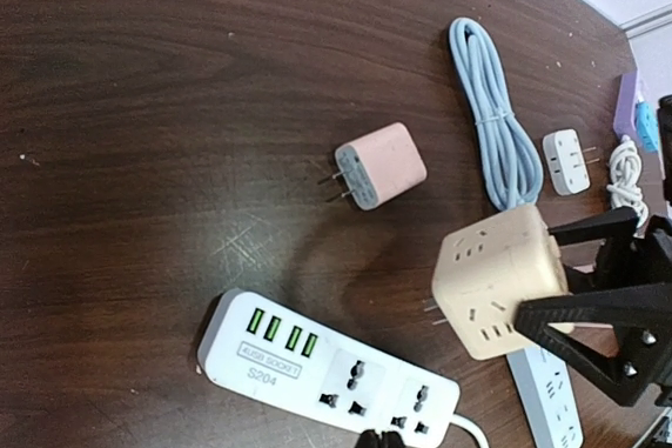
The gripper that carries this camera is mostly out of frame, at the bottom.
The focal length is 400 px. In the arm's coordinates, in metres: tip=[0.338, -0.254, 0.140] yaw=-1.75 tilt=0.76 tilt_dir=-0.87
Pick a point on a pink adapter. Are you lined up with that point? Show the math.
Pink adapter: at (381, 165)
Where the gripper would land if lowered vertically: (269, 374)
Offset right in the picture ≈ 0.063 m
Offset up in the picture ≈ 0.116 m
Picture right, in the arm's axes = (cos(yaw), sin(yaw)) = (cos(-1.75), sin(-1.75)) = (-0.178, -0.984)
Picture up, in the arm's axes = (-sin(yaw), cos(yaw)) = (0.984, -0.178)
Move = offset right × picture right + offset up × picture up = 0.063 × (-0.178, -0.984) + 0.116 × (0.984, -0.178) = (0.103, -0.083) m
Goal = tip + move = (0.338, -0.254) + (0.103, -0.083) = (0.441, -0.337) m
Length of the move = √(0.103² + (-0.083)²) = 0.132 m
Lined up (within 0.02 m)? 0.132 ≥ 0.02, so no
